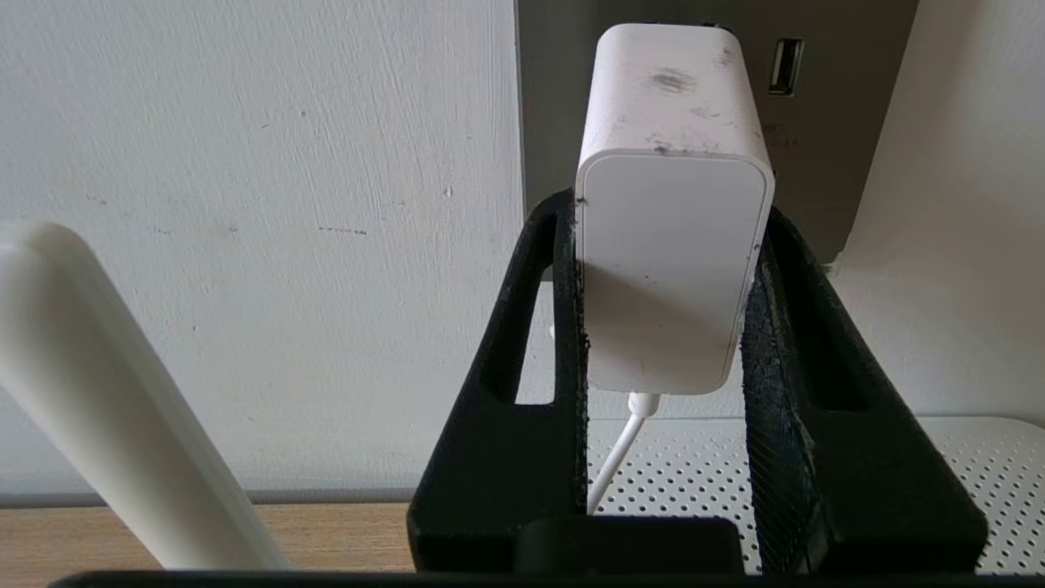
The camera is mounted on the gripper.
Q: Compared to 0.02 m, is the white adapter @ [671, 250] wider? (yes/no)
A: Yes.
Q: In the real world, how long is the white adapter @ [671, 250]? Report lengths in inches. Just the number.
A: 3.0
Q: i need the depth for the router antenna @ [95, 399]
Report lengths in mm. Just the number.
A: 66
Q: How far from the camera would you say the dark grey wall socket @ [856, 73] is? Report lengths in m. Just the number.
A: 0.149
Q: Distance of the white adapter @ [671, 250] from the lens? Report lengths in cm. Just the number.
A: 10.6
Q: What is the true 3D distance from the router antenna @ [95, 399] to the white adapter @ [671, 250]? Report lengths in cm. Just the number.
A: 7.7
